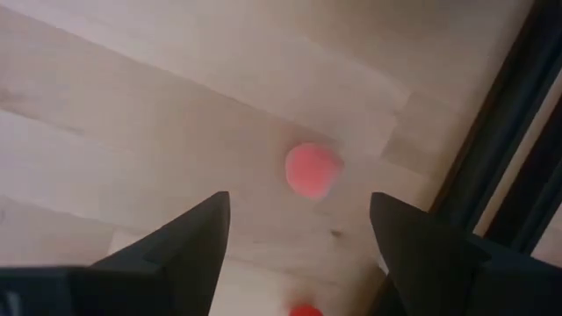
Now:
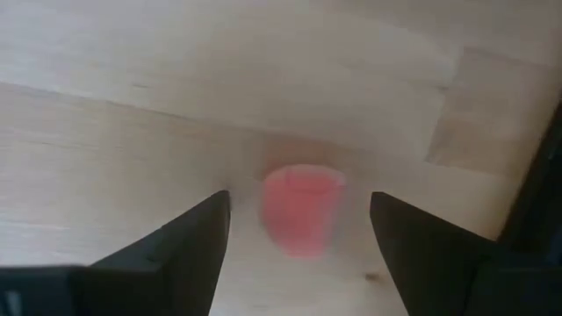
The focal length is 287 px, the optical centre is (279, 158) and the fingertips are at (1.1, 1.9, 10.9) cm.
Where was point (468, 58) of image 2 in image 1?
[415, 96]
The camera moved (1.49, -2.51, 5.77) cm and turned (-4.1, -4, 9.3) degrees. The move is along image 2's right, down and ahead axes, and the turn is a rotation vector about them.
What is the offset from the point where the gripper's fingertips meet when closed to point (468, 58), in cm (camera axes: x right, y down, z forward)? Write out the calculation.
Same point in image 1: (415, 96)
Lens distortion: small
Corrected for the turn = (415, 96) rotated by (4.1, 4, -9.3) degrees = (429, 47)
Disparity in x = 429 - 468 = -39 px
Pixels from centre = 429 - 279 = 150 px
Depth = (focal length * move right - pixels from centre * move ahead) / disparity = (287 * 1.49 - 150 * 5.77) / (-39) = (427.63 - 865.5) / (-39) = -437.87 / (-39) = 11.2 cm
Right of the camera = (x - centre x) * depth / focal length = (468 - 279) * 11.2 / 287 = 7.4 cm
Down from the camera = (y - centre y) * depth / focal length = (58 - 158) * 11.2 / 287 = -3.9 cm
From the fingertips = (right, down, depth) - fingertips = (7.4, -3.9, 11.2) - (1.1, 1.9, 10.9) = (6.3, -5.8, 0.3) cm
Between the fingers? no
